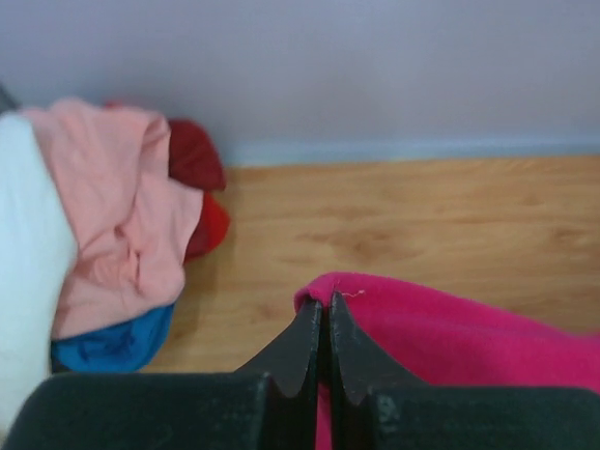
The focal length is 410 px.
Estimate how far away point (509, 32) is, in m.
0.494
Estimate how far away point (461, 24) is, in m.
0.481
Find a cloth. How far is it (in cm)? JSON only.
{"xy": [133, 218], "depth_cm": 42.8}
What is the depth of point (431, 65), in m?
0.530
